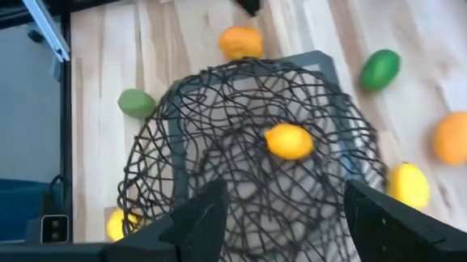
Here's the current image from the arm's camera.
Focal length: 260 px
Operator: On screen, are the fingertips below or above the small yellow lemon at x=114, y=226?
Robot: above
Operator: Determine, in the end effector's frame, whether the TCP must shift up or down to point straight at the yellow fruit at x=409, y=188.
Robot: down
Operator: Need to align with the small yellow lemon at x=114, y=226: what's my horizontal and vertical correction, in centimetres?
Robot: 22.3 centimeters to the left, 18.1 centimeters down
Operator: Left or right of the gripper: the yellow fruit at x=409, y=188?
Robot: right
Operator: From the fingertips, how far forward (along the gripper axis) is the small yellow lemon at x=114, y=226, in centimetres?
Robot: 21.5 centimeters
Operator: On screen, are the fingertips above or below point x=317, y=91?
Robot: below
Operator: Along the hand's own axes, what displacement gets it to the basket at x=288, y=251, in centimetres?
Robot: 2.8 centimeters to the right, 21.8 centimeters down, 20.6 centimeters forward
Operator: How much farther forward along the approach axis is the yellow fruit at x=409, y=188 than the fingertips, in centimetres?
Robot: 21.0 centimeters
